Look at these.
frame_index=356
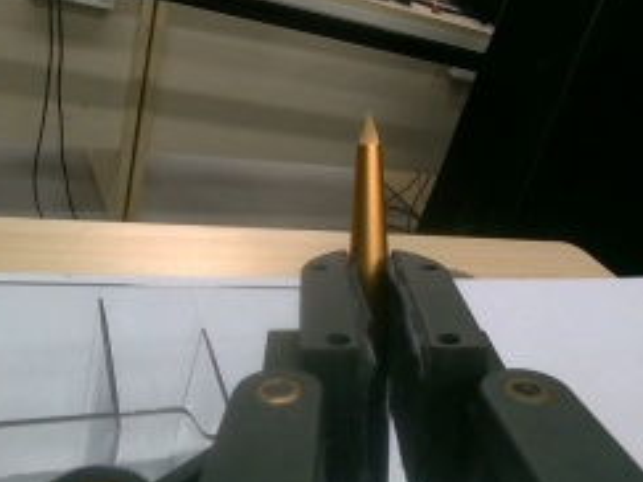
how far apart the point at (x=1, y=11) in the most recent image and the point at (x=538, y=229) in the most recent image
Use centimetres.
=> Approx. 144 centimeters
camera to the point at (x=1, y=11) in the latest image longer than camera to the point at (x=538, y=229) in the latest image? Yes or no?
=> No
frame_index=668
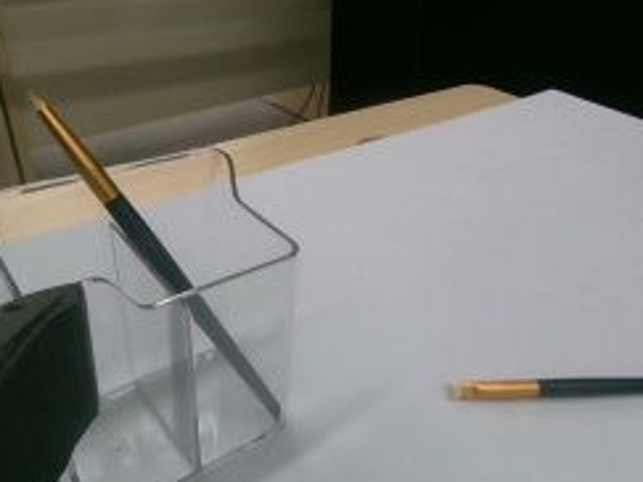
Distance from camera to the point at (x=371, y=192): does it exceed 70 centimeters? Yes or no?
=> No
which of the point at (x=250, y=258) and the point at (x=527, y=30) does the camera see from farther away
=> The point at (x=527, y=30)
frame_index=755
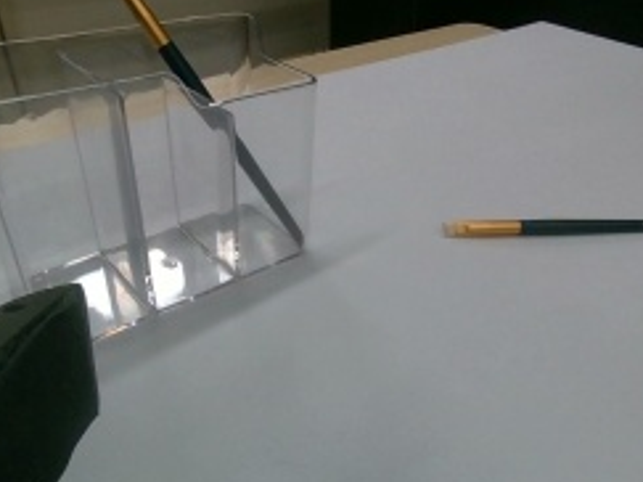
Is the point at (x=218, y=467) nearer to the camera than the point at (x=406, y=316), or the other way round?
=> The point at (x=218, y=467)
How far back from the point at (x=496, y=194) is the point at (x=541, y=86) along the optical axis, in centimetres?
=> Approx. 17 centimeters
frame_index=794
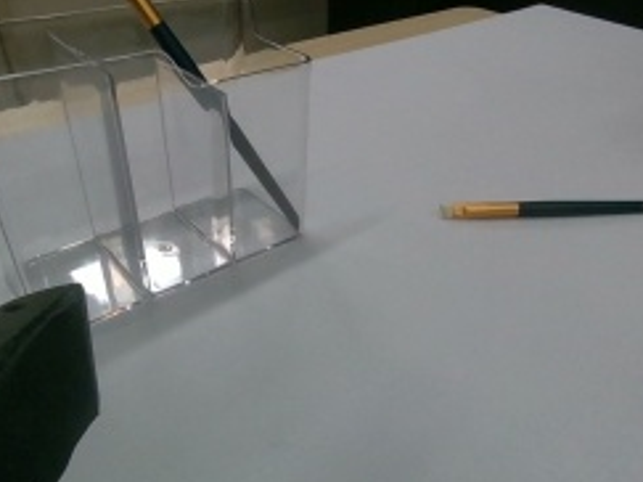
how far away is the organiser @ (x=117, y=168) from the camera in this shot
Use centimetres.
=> Approx. 20 centimeters
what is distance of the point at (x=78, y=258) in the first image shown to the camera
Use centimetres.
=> Approx. 41 centimeters
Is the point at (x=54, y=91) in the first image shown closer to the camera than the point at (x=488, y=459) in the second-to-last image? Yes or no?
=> No
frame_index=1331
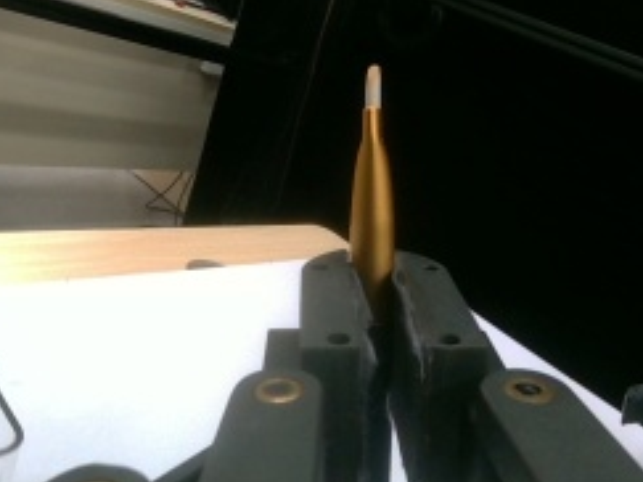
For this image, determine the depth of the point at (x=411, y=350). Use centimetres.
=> Approx. 8 centimeters
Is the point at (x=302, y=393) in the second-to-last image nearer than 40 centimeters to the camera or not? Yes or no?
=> Yes
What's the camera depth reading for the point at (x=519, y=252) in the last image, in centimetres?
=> Approx. 130 centimeters
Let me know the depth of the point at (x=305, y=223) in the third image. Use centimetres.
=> Approx. 28 centimeters
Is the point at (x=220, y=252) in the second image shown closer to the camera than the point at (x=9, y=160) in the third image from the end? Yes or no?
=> No
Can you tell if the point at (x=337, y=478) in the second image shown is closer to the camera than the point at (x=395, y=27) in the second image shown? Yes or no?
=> Yes
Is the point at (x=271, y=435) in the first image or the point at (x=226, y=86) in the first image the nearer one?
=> The point at (x=271, y=435) in the first image
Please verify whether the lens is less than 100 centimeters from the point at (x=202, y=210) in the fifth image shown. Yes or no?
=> No
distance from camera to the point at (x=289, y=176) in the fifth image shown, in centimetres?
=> Approx. 171 centimeters
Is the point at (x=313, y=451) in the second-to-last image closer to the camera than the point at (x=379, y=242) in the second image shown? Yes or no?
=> Yes
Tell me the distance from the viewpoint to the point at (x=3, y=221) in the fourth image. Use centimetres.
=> Approx. 19 centimeters
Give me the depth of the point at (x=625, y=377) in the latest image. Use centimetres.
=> Approx. 116 centimeters
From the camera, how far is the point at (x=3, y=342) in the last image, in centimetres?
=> Approx. 31 centimeters
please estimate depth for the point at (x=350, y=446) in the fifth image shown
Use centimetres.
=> Approx. 8 centimeters
